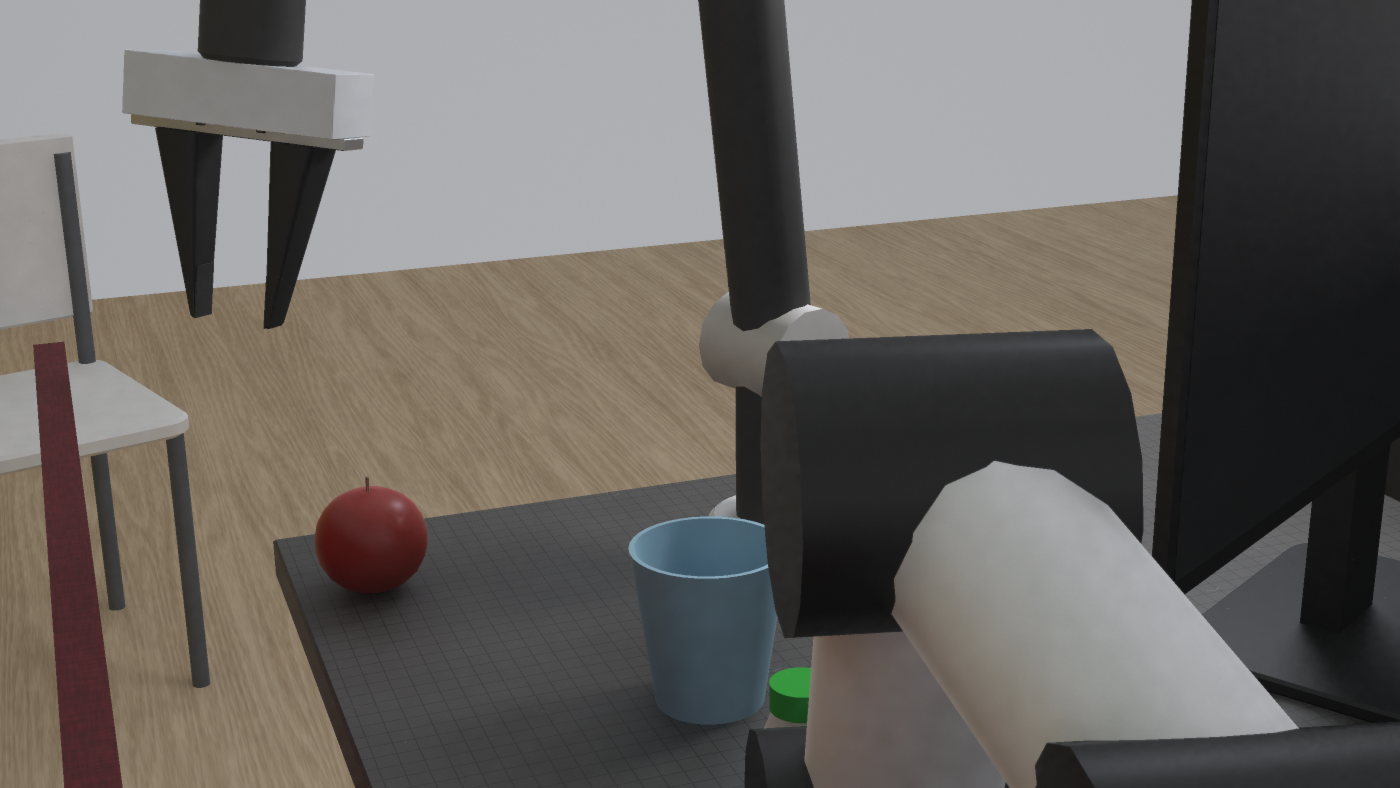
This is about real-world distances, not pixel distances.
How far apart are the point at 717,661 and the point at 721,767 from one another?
2.37 inches

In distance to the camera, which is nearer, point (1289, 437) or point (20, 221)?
point (1289, 437)

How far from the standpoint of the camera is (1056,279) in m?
5.37

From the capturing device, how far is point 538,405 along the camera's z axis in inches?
168.70

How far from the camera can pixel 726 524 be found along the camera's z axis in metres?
1.06

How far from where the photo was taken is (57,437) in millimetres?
1025

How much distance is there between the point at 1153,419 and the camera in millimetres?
1523

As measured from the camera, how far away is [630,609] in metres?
1.17

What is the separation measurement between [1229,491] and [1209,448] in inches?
1.65

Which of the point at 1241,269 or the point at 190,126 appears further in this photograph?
the point at 190,126

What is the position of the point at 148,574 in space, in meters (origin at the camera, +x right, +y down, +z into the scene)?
(-1.030, 0.337, 3.354)

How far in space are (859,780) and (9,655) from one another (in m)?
2.69

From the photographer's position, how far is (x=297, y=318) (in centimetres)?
505.2

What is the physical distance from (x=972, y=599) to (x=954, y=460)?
0.05 m

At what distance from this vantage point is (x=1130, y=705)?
501 mm

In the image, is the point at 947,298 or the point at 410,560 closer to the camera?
the point at 410,560

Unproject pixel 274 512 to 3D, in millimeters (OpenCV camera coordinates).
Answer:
(-864, 241, 3646)
